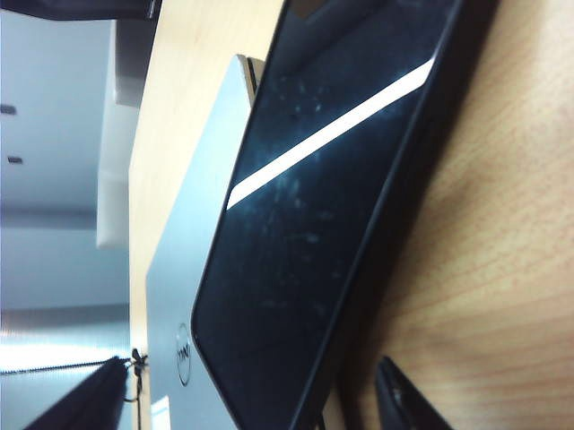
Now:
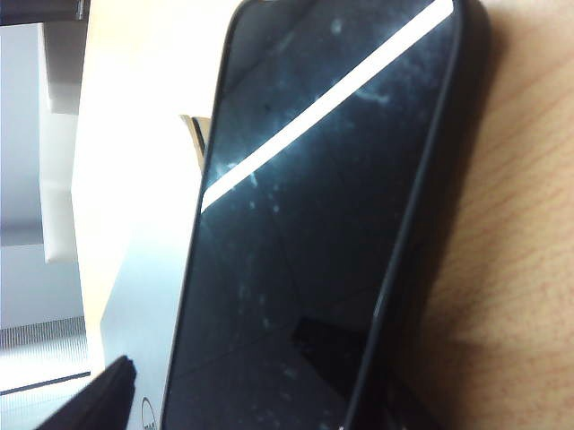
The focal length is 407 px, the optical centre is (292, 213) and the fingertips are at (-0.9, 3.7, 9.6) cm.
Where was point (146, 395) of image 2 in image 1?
[181, 320]
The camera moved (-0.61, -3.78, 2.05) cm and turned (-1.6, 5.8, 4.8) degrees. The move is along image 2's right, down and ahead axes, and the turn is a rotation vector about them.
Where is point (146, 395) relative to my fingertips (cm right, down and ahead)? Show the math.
Same point in image 1: (181, 320)
Lens distortion: small
Without the rotation = (181, 320) rotated by (1.6, -5.8, -4.8) degrees = (146, 322)
Parallax in y = 322 − 395 = -73 px
Pixels from centre = 322 − 213 = 109 px
Depth = (focal length × move down − pixels from centre × move ahead) / parallax = (407 × (-3.78) − 109 × 2.05) / (-73) = (-1538.46 − 223.45) / (-73) = -1761.91 / (-73) = 24.1 cm
Right of the camera ≈ -8.5 cm
Down from the camera ≈ 10.7 cm
Offset = (right, down, depth) − fingertips = (-8.5, 10.7, 24.1) − (-0.9, 3.7, 9.6) = (-7.6, 7.0, 14.5) cm
Would the fingertips close on that exact spot? no
